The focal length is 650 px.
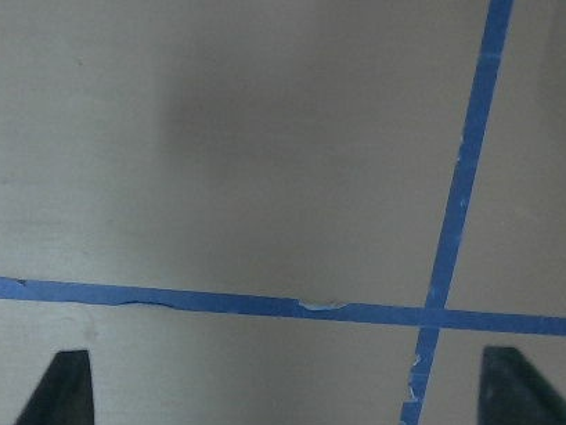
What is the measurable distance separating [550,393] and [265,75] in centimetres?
17.2

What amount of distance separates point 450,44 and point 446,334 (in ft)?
0.431

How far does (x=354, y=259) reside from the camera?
0.290 metres

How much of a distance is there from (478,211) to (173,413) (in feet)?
0.548

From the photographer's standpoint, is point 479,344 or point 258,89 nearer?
point 258,89

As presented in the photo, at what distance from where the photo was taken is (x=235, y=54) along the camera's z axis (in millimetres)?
256

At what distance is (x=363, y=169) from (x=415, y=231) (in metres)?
0.038

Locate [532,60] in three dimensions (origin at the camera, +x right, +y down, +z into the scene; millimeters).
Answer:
(101, -62, 271)

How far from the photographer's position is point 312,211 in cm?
28.0

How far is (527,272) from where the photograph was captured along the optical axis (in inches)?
11.89

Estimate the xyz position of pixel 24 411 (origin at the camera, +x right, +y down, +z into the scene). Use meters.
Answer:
(-0.047, 0.036, 0.114)

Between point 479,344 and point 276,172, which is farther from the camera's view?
point 479,344

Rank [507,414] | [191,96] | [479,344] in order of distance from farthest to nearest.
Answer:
[479,344], [191,96], [507,414]

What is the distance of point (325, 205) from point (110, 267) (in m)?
0.097

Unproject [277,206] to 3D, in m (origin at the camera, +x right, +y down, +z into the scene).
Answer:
(-0.003, -0.002, 0.278)

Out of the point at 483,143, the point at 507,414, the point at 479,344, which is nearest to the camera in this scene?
the point at 507,414

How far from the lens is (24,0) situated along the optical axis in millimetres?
240

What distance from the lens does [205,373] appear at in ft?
0.978

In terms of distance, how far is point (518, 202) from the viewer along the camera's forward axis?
29.0cm

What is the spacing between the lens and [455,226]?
291mm

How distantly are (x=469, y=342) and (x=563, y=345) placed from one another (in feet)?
0.152

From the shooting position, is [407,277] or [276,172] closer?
[276,172]

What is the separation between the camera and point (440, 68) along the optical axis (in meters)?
0.268
